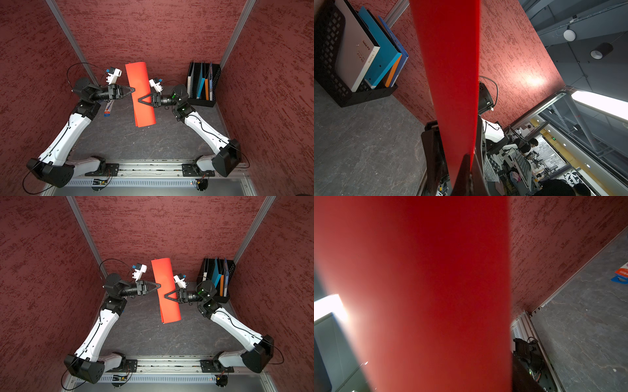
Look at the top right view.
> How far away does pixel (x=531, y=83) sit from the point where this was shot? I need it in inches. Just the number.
30
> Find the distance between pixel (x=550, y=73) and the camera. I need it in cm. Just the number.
73
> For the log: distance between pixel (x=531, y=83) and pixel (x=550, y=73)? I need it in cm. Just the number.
13
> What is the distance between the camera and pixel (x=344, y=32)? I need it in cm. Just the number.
40
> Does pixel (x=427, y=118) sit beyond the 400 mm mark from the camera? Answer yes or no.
Yes
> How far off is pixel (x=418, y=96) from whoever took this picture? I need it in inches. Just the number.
31
